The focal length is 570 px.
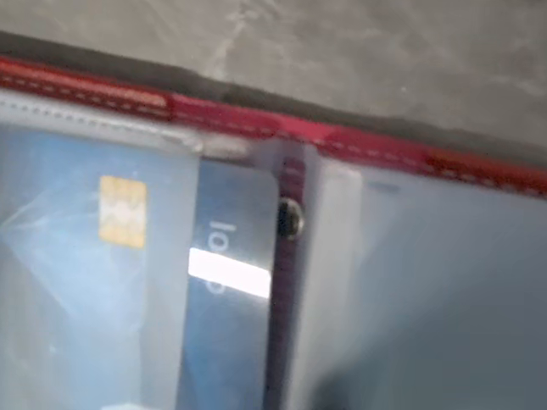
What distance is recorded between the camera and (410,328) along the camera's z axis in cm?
9.1

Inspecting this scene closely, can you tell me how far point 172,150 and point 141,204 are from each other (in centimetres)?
1.1

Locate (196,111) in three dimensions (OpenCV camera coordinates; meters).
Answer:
(-0.012, -0.015, 0.094)

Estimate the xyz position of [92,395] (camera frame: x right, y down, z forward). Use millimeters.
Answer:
(-32, 31, 111)

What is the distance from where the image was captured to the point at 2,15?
0.104 meters

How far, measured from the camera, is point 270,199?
91 mm

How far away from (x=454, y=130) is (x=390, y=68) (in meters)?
0.013

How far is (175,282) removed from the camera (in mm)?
100

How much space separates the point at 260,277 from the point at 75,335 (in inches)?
1.47

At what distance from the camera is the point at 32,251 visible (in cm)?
10.6

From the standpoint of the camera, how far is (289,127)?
0.091 metres

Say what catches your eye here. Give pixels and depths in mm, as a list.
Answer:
- blue credit card [83,331]: 108 mm

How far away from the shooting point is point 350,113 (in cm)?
9.1

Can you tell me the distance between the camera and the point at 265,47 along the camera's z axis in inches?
3.59

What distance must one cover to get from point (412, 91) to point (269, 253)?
0.033m
